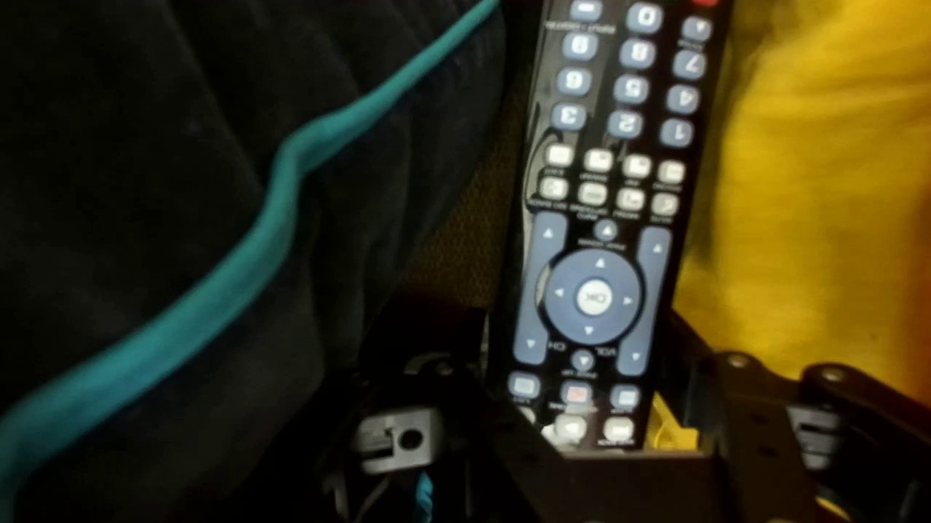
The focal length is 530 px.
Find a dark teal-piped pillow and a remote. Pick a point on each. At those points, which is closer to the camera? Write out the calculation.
Dark teal-piped pillow: at (182, 188), depth ≈ 6.8 cm
Remote: at (593, 290), depth ≈ 14.8 cm
Depths: 6.8 < 14.8
Answer: dark teal-piped pillow
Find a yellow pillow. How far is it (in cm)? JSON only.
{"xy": [822, 219], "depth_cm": 14.0}
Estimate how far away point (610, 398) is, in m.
0.15
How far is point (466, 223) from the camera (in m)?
0.20
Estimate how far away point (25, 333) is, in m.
0.05
